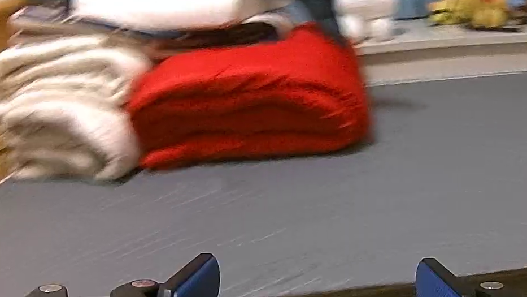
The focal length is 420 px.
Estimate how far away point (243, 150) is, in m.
1.026
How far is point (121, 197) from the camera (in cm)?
97.1
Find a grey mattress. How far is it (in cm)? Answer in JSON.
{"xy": [486, 173], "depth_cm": 79.2}
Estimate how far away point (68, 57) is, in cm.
103.0
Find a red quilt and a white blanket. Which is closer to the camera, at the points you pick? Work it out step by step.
Red quilt: at (295, 94), depth ≈ 92.1 cm
White blanket: at (138, 7), depth ≈ 102.4 cm
Depths: 92.1 < 102.4
Closer to the camera: red quilt
